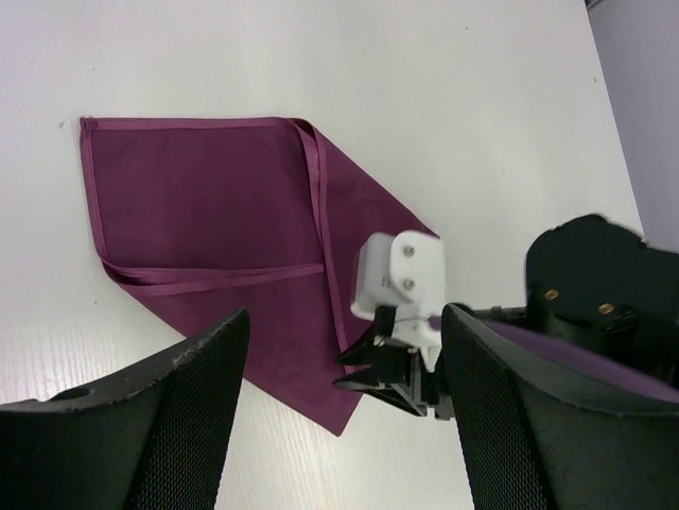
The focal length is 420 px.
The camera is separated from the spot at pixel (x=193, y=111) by 386 mm.
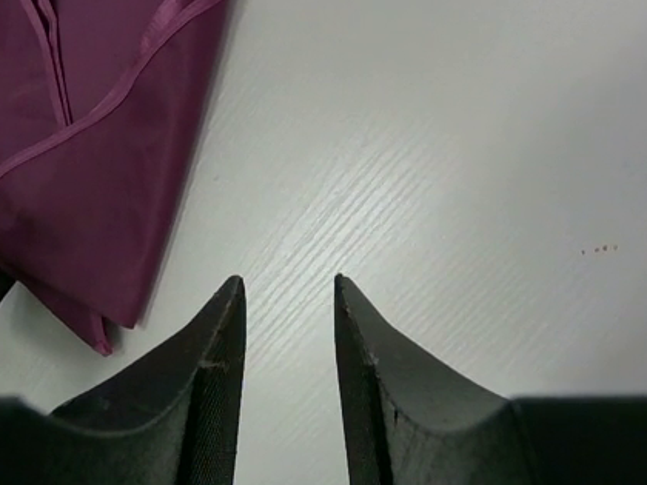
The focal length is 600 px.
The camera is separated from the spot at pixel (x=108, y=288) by 357 mm.
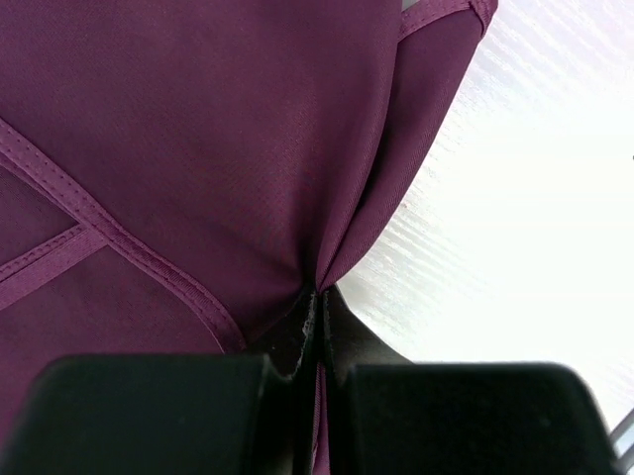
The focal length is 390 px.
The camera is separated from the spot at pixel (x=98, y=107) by 123 mm.
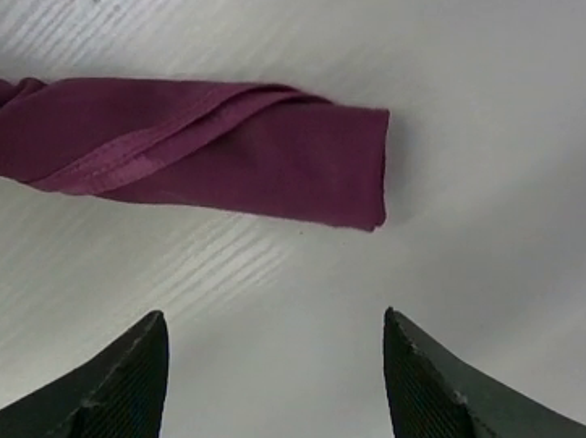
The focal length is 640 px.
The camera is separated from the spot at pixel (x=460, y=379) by 99 mm.
